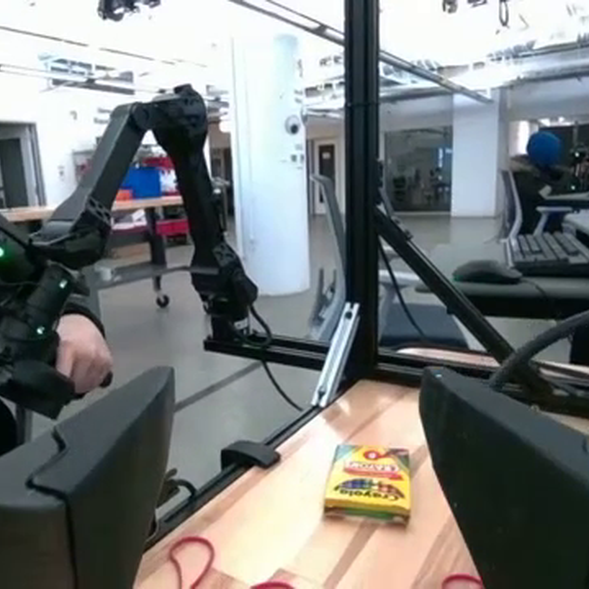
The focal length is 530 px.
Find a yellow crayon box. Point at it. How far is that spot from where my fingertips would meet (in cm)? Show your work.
Where the fingertips would meet: pixel (298, 385), depth ≈ 10.9 cm
Yellow crayon box: pixel (368, 480), depth ≈ 47.7 cm
Ahead = object depth − fingertip depth = 47.7 − 10.9 = 36.8 cm
Right of the fingertips ≈ 9.9 cm
Down from the fingertips ≈ 14.8 cm
Straight-line distance = √(ahead² + right² + down²) = √(36.8² + 9.9² + 14.8²) = 40.9 cm
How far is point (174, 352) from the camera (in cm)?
354.3
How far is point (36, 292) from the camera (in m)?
0.51
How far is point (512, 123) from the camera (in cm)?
502.7
